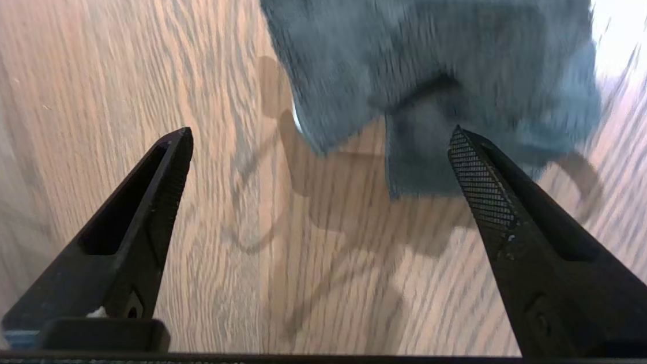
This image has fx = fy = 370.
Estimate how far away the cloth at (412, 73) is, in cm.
15.1
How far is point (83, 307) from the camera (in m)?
0.06
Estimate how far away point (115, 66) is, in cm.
25.1
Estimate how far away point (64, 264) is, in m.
0.07
